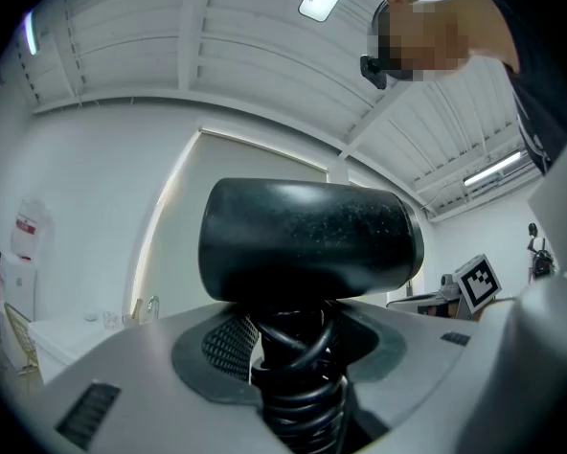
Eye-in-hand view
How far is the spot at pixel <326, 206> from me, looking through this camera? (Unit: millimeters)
Looks like 78 millimeters.
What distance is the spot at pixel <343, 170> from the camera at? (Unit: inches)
Estimated at 68.8 inches.
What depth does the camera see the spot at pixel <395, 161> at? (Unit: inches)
That's 74.5 inches.
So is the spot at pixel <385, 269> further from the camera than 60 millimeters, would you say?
yep
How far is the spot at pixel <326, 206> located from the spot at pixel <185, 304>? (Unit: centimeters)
They're about 118.3 centimeters apart.
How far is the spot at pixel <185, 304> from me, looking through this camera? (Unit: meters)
Depth: 0.842 meters.
